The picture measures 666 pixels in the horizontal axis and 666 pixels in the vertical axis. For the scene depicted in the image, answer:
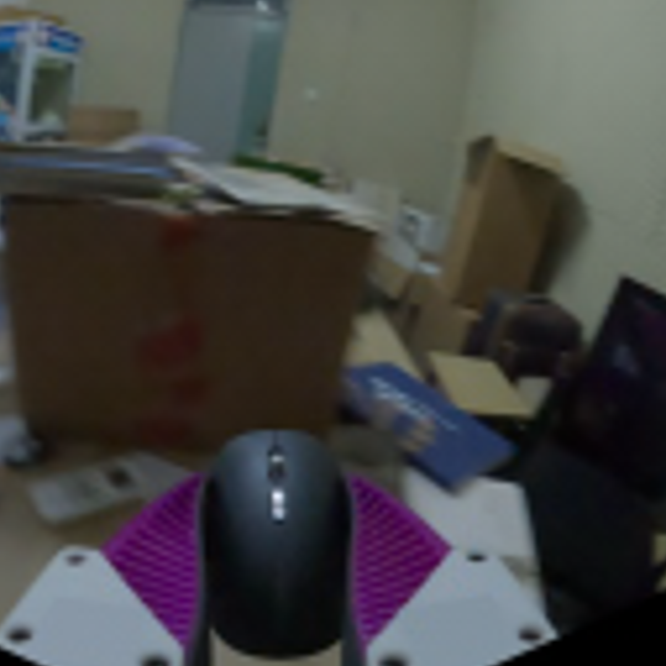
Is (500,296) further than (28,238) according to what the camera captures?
Yes

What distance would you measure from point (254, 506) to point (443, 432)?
0.588 meters

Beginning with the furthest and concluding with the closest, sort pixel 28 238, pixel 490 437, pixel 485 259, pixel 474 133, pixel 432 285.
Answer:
1. pixel 474 133
2. pixel 432 285
3. pixel 485 259
4. pixel 490 437
5. pixel 28 238

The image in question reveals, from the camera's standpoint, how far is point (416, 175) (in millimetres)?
3625

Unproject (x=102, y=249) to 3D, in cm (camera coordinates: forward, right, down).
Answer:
(41.4, -23.0, -8.3)

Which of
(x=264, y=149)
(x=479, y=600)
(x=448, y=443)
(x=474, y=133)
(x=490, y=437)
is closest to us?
(x=479, y=600)

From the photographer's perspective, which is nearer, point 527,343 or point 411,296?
point 527,343

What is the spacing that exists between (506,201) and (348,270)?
1706 mm

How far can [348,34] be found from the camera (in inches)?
122.52

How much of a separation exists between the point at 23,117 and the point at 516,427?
3432 mm

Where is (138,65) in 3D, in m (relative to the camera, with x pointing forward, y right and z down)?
(3.019, -1.515, -2.173)

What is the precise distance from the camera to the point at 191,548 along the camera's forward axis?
4.10 inches

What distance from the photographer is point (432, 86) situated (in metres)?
3.339

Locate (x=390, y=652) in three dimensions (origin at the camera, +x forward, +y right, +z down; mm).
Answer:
(72, 14, 62)

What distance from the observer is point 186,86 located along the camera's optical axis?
313.7cm

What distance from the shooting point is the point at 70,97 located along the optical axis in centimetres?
287.8

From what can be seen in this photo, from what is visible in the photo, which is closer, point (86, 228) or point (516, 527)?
point (86, 228)

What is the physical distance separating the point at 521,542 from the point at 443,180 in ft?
11.790

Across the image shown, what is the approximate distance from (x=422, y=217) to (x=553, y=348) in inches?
70.33

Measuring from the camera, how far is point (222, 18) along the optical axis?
2.948 metres

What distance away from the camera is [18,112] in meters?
2.396

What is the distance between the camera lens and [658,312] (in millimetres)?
1102

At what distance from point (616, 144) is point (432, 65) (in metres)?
2.198
